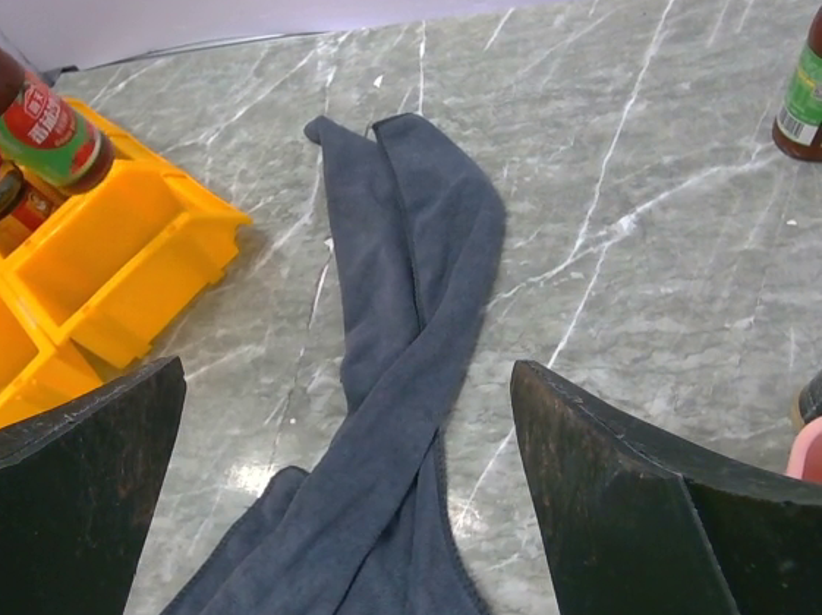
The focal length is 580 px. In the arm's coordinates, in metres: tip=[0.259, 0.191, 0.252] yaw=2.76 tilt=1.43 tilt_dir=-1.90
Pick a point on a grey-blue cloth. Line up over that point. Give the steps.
Grey-blue cloth: pixel (342, 565)
Where the gripper would land: (493, 534)
Offset right in the picture: about -0.088 m
Offset up in the picture: about -0.016 m
Picture right, in the arm's axes = (cos(yaw), sin(yaw)) = (cos(2.76), sin(2.76)) = (-0.928, 0.372)
Picture up, in the arm's axes = (-sin(yaw), cos(yaw)) = (-0.372, -0.928)
Move = offset right * picture right + offset up * picture up = -0.088 * (-0.928, 0.372) + (-0.016) * (-0.372, -0.928) = (0.088, -0.018) m
Goal = tip + move = (0.259, 0.191) + (0.088, -0.018) = (0.347, 0.173) m
Distance to move = sqrt(0.088^2 + (-0.018)^2) = 0.090 m
Lined up already (within 0.02 m)? 0.090 >= 0.02, so no
